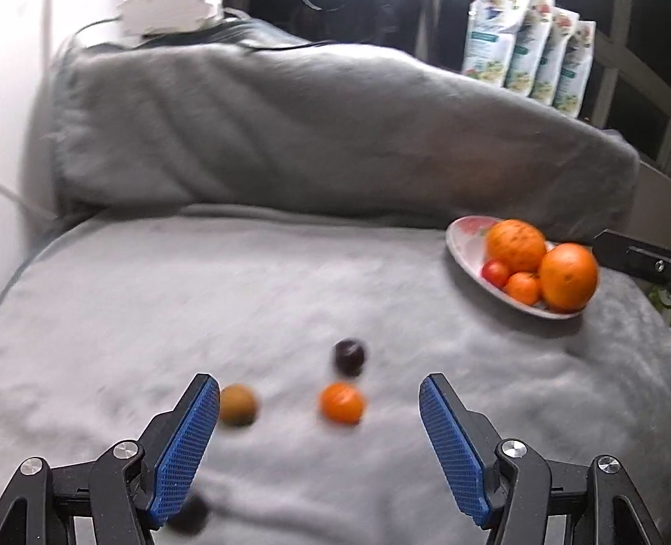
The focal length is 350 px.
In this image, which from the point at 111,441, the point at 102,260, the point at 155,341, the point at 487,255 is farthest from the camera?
the point at 487,255

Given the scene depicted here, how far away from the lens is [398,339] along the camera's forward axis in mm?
271

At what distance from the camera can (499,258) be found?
0.342 meters

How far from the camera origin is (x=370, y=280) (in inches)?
12.93

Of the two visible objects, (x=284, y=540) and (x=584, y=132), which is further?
(x=584, y=132)

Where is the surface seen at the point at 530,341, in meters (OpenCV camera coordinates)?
(0.183, 0.062, 0.288)

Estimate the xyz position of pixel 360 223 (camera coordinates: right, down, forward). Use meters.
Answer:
(0.029, -0.057, 0.412)

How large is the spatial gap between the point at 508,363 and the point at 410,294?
0.110m

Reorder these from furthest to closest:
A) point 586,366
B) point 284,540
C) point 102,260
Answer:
1. point 102,260
2. point 586,366
3. point 284,540

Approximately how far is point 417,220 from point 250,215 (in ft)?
0.665

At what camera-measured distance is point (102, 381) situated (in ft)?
0.630

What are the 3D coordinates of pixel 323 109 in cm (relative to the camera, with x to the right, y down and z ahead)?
(-1.1, -16.3, 32.5)

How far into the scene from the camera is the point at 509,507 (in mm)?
54

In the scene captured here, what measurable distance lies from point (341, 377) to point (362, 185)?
0.739ft

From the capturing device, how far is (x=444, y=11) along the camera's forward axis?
0.867 meters

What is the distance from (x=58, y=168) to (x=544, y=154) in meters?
0.575

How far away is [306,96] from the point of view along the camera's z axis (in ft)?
1.031

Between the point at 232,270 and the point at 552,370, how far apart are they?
0.303 m

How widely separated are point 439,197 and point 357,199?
0.328 ft

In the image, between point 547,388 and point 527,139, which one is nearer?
point 547,388

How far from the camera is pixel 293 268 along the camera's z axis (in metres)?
0.326

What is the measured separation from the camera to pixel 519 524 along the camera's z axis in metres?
0.048

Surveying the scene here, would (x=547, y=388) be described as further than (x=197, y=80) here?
No
